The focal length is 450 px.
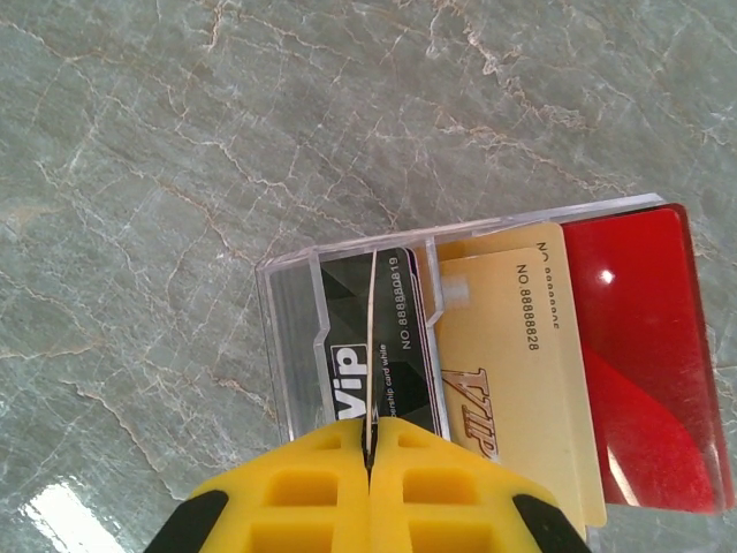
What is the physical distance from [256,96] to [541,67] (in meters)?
0.122

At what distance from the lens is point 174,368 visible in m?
0.162

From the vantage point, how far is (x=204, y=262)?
16.6 centimetres

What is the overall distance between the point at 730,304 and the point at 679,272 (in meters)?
0.118

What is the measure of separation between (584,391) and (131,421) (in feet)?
0.490

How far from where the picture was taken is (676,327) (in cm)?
12.3

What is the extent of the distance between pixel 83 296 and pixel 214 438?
6.8cm

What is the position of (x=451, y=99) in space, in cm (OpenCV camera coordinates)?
(3.7, -7.3, 18.6)

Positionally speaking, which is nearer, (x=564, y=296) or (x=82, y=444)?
(x=564, y=296)

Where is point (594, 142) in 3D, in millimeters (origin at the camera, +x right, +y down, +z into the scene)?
(102, -59, 197)

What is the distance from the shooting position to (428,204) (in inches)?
7.16

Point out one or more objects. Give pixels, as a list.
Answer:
- pale card (370,366)
- clear tray (288,333)

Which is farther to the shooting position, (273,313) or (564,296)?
(273,313)

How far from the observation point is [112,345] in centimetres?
15.9

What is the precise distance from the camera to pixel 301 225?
0.566ft

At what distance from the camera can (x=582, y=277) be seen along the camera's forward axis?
0.442 ft

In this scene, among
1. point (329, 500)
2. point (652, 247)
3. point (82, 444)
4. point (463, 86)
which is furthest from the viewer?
point (463, 86)

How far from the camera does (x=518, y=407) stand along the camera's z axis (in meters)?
0.132
